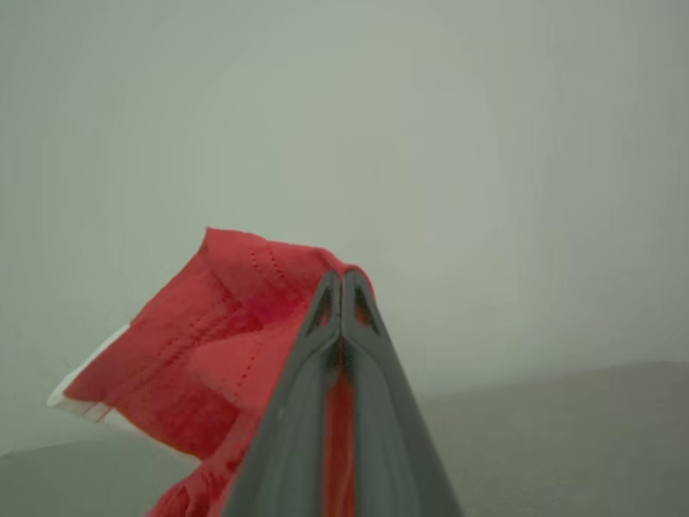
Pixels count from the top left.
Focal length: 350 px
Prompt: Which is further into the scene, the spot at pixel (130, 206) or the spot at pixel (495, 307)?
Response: spot at pixel (495, 307)

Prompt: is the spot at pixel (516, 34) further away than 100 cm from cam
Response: no

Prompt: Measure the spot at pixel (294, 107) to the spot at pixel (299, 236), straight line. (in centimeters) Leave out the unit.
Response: 18.5

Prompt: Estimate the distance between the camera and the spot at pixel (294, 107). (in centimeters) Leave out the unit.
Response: 49.0

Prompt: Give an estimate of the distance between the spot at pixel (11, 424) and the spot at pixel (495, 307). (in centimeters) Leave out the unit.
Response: 78.1

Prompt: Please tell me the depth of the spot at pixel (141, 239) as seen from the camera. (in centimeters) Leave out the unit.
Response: 48.0

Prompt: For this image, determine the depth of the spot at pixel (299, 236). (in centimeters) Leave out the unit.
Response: 52.2

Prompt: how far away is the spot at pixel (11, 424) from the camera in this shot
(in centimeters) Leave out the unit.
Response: 48.7

